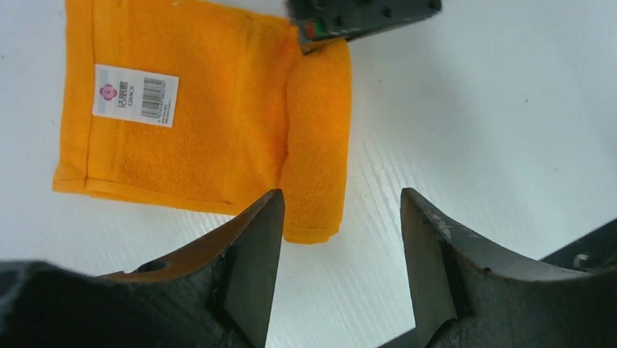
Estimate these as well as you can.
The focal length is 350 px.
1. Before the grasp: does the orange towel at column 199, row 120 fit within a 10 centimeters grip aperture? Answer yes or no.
No
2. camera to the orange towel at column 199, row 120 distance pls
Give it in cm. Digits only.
21.3
